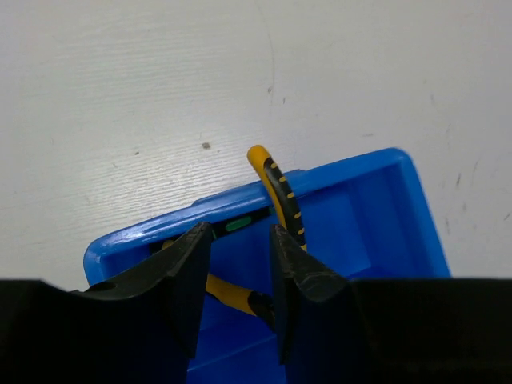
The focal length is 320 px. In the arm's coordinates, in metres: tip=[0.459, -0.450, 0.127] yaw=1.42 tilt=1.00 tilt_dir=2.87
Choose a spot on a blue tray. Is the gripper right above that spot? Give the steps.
Blue tray: at (369, 224)
Where the gripper would land: (220, 229)
Gap right in the picture: about 0.116 m
Gap up in the picture: about 0.004 m
Picture right, in the arm's axes = (cos(yaw), sin(yaw)) = (cos(1.42), sin(1.42)) = (0.150, 0.989)
Picture up, in the arm's axes = (-sin(yaw), cos(yaw)) = (-0.989, 0.150)
Move = gap right * picture right + gap up * picture up = 0.116 * (0.150, 0.989) + 0.004 * (-0.989, 0.150) = (0.013, 0.115) m
New position = tip + move = (0.459, -0.450) + (0.013, 0.115) = (0.472, -0.335) m
Length of the move = sqrt(0.013^2 + 0.115^2) = 0.116 m
Lined up (within 0.02 m)? 0.116 >= 0.02, so no
